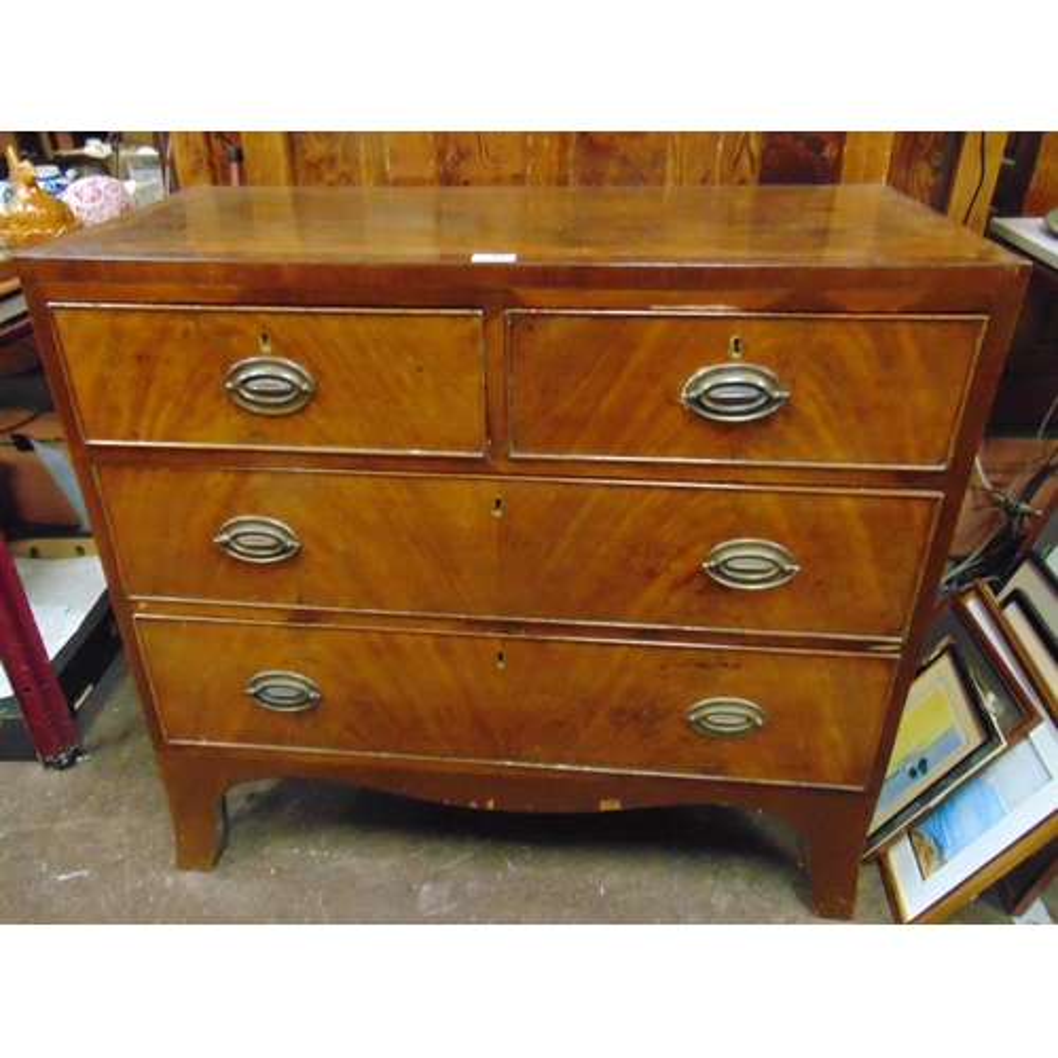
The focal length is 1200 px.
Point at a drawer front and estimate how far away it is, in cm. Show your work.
Position in the image: (523, 549)
Opposite edges: (111, 523), (917, 568)
Span in the image = sqrt((917 - 111)^2 + (568 - 523)^2) = 807 px
Physical span ≈ 90.3 cm
Depth = focal length * physical span / span in the image = 1200 * 90.3 / 807 = 134.3 cm
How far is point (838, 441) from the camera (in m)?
1.253
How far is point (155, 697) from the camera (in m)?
1.485
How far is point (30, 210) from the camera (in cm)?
168.3
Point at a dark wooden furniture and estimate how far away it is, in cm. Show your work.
Position in the image: (527, 491)
Opposite edges: (79, 466), (959, 500)
Span in the image = sqrt((959 - 79)^2 + (500 - 466)^2) = 881 px
Physical span ≈ 96.8 cm
Depth = focal length * physical span / span in the image = 1200 * 96.8 / 881 = 131.9 cm
